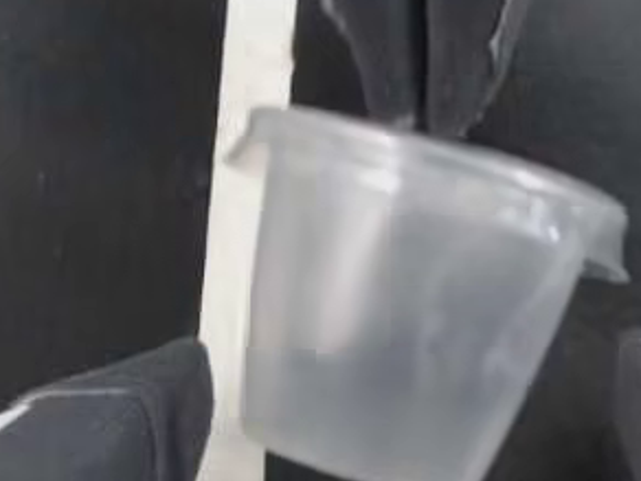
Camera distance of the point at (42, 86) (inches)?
around 7.2 inches
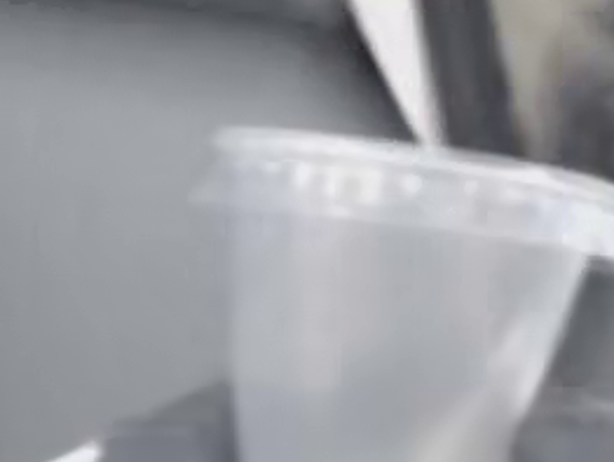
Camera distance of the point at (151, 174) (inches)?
around 20.0 inches
